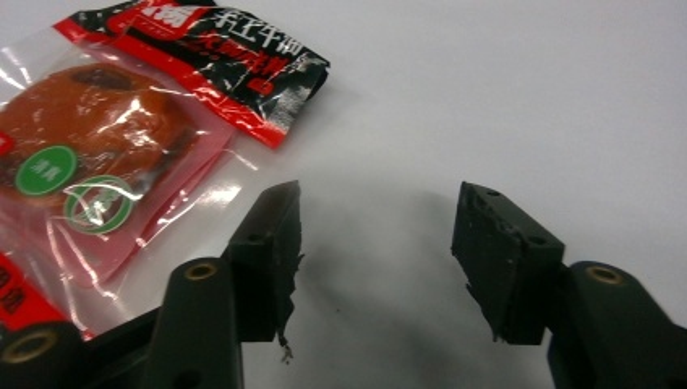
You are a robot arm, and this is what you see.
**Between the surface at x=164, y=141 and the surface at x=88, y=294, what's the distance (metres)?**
0.052 m

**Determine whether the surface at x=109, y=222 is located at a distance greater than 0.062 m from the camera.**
Yes

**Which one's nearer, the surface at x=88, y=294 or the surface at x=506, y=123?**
The surface at x=88, y=294

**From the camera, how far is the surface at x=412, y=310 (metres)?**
0.107 m

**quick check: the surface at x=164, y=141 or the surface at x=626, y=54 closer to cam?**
The surface at x=164, y=141

